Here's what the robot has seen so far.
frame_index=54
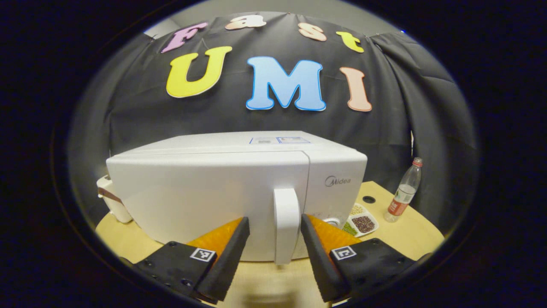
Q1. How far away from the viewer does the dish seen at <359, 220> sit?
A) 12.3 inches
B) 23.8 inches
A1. A)

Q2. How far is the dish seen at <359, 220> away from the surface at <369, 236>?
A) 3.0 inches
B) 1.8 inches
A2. A)

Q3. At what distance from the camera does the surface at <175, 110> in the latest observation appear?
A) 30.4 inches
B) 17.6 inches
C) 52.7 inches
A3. B)

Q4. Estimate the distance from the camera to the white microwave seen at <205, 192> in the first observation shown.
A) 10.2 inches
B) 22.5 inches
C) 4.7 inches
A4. C)

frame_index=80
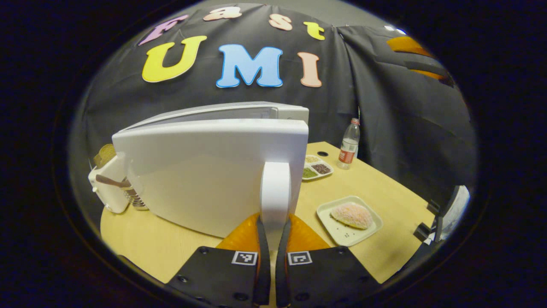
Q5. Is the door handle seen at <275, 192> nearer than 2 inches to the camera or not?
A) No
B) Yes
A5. A)

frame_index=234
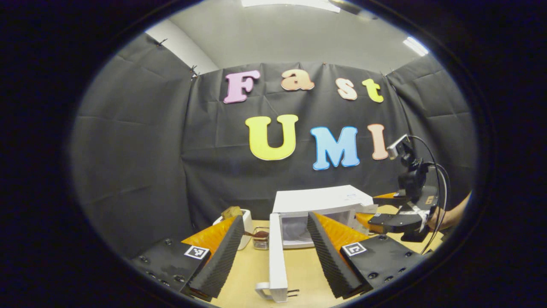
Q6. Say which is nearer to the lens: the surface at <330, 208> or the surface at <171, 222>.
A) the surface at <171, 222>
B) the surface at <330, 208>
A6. B)

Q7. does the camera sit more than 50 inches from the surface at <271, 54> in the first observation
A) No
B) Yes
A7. A)

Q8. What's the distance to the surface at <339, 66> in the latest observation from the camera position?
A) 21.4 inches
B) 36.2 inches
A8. B)

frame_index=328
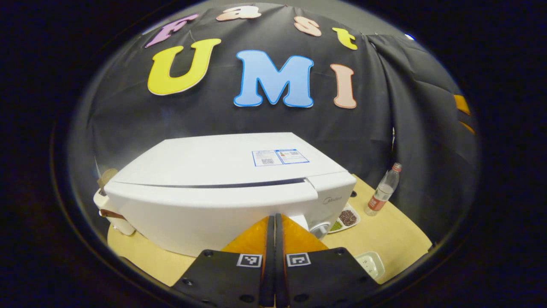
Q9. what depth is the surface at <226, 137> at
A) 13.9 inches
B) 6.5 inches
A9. A)

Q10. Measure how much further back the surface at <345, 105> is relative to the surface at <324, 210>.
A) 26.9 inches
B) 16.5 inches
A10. B)

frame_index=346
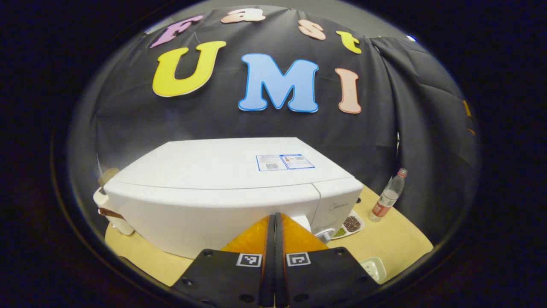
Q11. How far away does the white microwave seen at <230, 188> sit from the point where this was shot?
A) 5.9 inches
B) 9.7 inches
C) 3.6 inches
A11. A)

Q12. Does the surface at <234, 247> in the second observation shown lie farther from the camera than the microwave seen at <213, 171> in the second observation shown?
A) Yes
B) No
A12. B)

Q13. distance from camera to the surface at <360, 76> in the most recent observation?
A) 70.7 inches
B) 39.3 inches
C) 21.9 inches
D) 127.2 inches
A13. C)

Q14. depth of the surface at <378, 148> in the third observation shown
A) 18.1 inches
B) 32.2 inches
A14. B)

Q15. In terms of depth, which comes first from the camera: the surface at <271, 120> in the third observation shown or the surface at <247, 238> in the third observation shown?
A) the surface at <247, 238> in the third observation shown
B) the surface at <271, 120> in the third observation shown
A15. A)

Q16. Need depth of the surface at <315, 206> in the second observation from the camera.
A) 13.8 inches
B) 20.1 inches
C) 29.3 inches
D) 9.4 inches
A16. A)

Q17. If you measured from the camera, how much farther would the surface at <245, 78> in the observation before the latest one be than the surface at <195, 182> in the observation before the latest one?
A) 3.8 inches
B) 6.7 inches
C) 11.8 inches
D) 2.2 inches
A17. C)

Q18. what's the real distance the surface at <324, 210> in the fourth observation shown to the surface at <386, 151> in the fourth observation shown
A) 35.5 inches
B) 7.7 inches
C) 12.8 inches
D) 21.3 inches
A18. A)

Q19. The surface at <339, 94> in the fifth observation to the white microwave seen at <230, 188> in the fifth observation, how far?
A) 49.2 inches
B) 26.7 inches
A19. B)

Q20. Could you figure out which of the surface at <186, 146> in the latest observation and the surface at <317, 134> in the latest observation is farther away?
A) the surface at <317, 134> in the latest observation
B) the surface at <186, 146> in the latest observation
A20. A)

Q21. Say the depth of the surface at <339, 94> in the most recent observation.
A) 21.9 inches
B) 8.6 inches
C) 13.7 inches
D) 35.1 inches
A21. A)

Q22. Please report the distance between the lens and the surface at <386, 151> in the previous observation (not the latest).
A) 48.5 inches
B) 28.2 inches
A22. B)

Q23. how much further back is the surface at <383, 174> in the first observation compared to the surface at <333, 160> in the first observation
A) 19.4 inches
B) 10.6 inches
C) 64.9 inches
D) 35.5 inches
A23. A)

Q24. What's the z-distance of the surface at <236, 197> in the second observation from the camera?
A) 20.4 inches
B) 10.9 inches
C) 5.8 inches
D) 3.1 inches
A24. C)

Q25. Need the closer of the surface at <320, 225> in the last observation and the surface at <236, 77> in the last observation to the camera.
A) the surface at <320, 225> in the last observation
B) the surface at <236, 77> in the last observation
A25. A)

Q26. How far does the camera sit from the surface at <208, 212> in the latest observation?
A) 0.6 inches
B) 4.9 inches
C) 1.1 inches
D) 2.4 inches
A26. B)

